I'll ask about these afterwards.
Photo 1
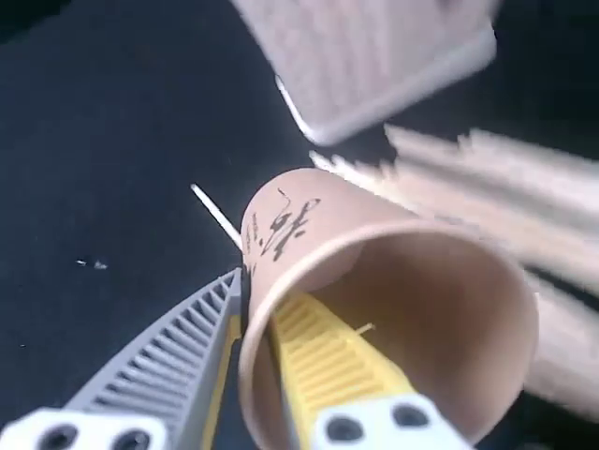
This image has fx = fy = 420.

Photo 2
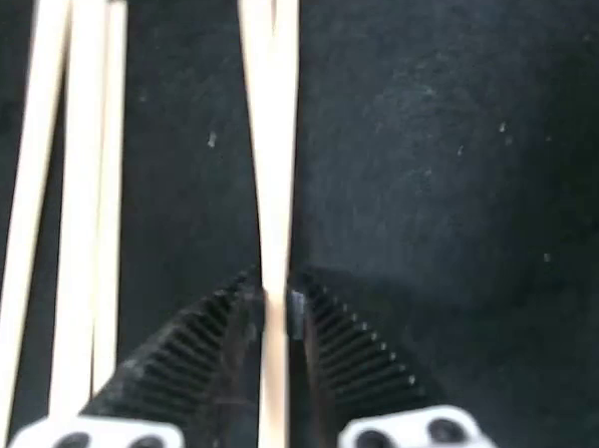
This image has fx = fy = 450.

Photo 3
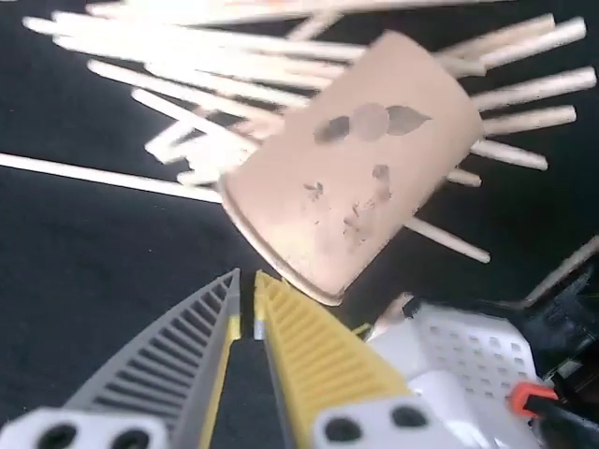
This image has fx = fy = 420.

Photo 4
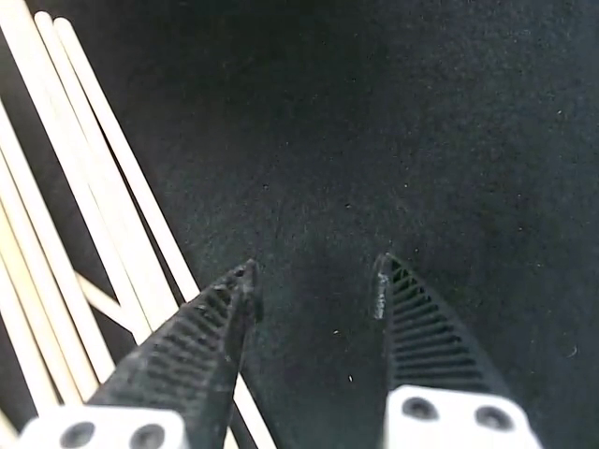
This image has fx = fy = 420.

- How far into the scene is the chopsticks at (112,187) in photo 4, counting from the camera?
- approximately 15.7 cm
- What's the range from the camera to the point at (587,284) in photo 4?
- approximately 18.7 cm
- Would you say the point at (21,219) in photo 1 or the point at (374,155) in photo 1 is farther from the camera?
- the point at (21,219) in photo 1
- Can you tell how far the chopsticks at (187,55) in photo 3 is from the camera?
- approximately 21.3 cm
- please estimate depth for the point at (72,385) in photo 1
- approximately 32.3 cm
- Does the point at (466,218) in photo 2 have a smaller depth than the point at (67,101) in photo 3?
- yes
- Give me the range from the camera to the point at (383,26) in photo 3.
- approximately 20.1 cm
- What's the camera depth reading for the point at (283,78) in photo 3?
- approximately 21.1 cm
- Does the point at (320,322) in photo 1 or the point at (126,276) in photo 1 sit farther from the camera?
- the point at (126,276) in photo 1
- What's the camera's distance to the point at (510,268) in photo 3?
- approximately 23.2 cm
